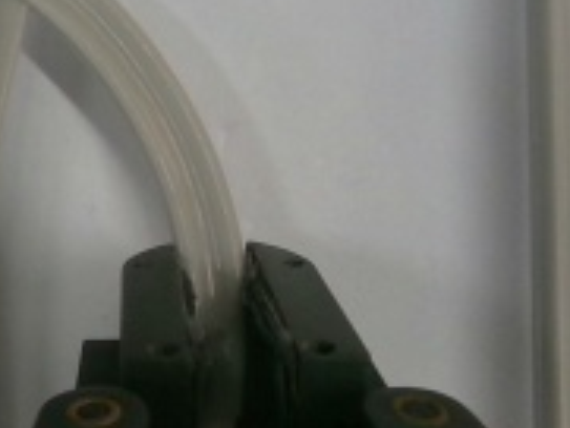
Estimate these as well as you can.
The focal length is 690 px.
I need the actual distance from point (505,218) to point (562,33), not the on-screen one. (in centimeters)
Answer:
3.7
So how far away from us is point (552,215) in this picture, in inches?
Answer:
4.2
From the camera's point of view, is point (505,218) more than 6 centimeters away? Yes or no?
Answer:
yes
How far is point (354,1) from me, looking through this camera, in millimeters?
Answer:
127
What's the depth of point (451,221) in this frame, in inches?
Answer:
5.0
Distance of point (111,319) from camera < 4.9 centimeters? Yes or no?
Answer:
no
